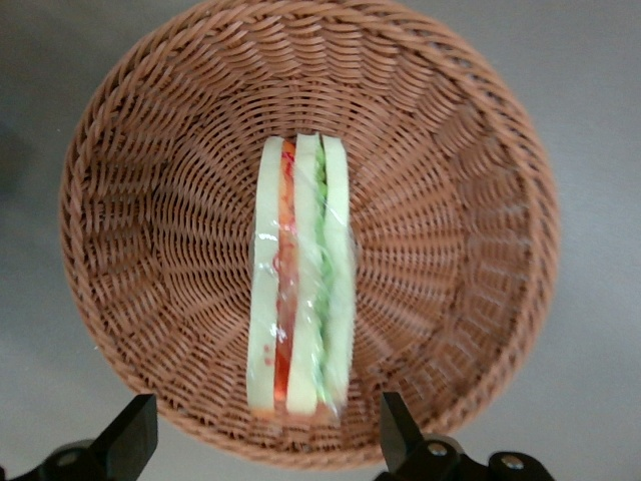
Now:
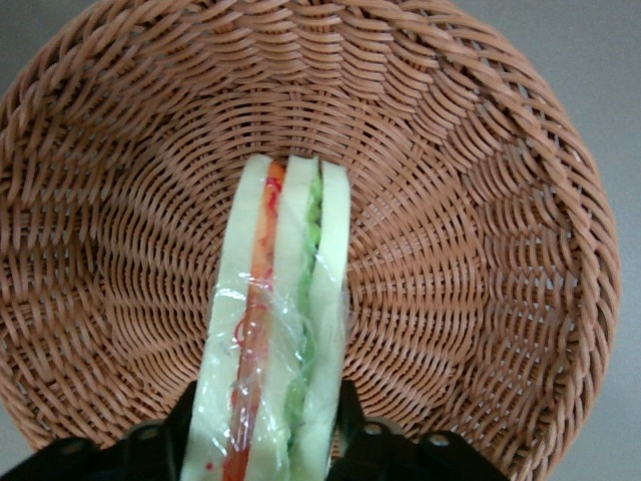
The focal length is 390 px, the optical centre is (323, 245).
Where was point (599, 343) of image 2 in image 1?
[547, 250]
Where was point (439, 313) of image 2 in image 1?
[427, 248]
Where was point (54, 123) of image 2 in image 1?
[117, 132]
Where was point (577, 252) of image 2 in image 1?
[521, 181]
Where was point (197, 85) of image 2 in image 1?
[217, 89]
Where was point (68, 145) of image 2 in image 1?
[127, 148]
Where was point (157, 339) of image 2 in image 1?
[207, 296]
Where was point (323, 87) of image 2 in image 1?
[314, 78]
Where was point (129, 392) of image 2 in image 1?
[189, 342]
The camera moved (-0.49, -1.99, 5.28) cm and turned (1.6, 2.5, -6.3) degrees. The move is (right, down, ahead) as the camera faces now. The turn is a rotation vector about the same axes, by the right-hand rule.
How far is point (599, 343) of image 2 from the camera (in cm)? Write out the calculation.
Same point in image 1: (547, 250)
Lens distortion: small
Without the rotation = (547, 250) rotated by (-1.6, -2.5, 6.3) degrees = (523, 284)
Disparity in x = 523 − 599 = -76 px
Pixels from centre = 523 − 323 = 200 px
Depth = (focal length × move right − pixels from centre × move ahead) ÷ disparity = (390 × (-0.49) − 200 × 5.28) ÷ (-76) = (-191.1 − 1056) ÷ (-76) = -1247.1 ÷ (-76) = 16.4 cm
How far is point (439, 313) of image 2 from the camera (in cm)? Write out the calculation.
Same point in image 1: (427, 248)
Lens distortion: small
Without the rotation = (427, 248) rotated by (-1.6, -2.5, 6.3) degrees = (408, 269)
Disparity in y = 269 − 313 = -44 px
Pixels from centre = 269 − 245 = 24 px
Depth = (focal length × move down − pixels from centre × move ahead) ÷ disparity = (390 × (-1.99) − 24 × 5.28) ÷ (-44) = (-776.1 − 126.72) ÷ (-44) = -902.82 ÷ (-44) = 20.5 cm
